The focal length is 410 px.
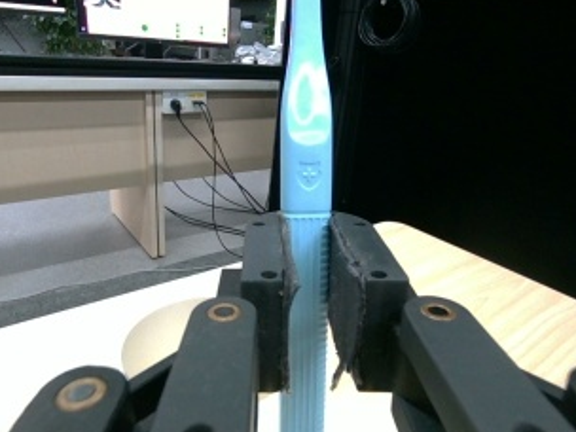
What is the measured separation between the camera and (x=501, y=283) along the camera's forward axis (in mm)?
447

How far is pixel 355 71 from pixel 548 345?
1.068 m

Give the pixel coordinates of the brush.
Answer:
[306,275]

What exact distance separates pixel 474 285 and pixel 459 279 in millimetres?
16

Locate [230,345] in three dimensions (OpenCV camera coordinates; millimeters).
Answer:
(-9, 20, 62)

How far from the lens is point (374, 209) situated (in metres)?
1.375

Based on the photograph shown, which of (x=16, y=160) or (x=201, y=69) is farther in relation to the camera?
(x=16, y=160)

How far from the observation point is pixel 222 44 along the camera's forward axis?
1.811m

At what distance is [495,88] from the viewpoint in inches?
39.81

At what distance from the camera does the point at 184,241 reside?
1.901m

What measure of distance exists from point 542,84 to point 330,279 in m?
1.047

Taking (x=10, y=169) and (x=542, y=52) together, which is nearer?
(x=542, y=52)

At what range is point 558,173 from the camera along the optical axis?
0.927 m

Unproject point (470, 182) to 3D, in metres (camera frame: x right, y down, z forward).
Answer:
(0.477, -0.086, 1.092)

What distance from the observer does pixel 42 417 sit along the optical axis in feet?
0.166

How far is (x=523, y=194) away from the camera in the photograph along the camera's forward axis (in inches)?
38.94

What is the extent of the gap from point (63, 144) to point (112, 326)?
121.1 centimetres

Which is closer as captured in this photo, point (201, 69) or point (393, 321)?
point (393, 321)
